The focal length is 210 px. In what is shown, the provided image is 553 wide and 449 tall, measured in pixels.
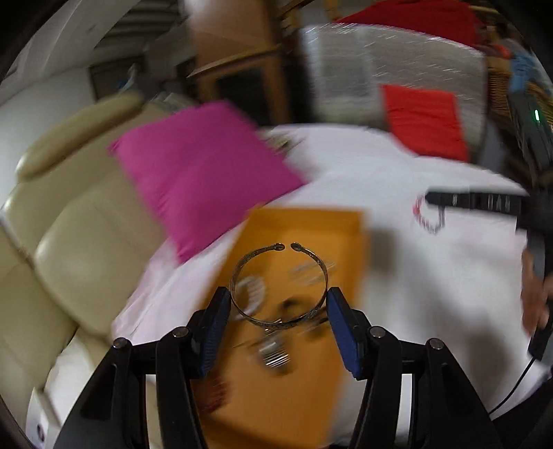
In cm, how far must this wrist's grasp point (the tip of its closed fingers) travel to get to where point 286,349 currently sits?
16.6

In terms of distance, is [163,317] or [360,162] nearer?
[163,317]

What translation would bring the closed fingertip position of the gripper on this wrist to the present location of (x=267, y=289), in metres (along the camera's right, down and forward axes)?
(-0.012, 0.046, 0.191)

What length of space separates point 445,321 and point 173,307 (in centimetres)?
44.6

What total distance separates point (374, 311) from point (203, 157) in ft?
1.390

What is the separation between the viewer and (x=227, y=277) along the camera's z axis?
1.030ft

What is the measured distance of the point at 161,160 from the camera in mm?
375

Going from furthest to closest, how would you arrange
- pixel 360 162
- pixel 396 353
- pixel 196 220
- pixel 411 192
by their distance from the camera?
pixel 360 162 > pixel 411 192 > pixel 196 220 > pixel 396 353

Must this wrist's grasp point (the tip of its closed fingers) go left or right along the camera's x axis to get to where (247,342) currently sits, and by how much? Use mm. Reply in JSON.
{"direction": "left", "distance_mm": 38}

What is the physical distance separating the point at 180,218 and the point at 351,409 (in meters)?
0.417

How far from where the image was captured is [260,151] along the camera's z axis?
1.645ft

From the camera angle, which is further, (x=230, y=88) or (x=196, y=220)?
(x=230, y=88)

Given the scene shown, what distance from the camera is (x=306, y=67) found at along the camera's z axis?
804mm

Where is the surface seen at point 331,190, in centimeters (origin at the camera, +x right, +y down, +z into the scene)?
(13.9, -11.7, 51.0)

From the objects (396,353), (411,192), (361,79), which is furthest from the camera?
(361,79)

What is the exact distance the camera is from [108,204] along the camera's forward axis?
367mm

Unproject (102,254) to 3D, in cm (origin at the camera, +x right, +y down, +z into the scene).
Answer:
(-36.7, 3.7, 34.0)

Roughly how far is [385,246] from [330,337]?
0.191 m

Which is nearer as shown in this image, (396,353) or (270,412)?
(396,353)

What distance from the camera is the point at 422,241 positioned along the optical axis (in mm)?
331

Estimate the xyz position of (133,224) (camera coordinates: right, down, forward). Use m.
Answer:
(-0.317, -0.028, 0.398)

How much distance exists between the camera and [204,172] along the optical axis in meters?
0.402

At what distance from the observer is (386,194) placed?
1.501 ft

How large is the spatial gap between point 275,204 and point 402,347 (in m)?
0.458

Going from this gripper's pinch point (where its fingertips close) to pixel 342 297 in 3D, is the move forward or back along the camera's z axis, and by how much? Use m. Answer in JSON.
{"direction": "back", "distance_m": 0.023}

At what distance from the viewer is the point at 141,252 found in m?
0.402

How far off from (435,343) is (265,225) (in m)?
0.360
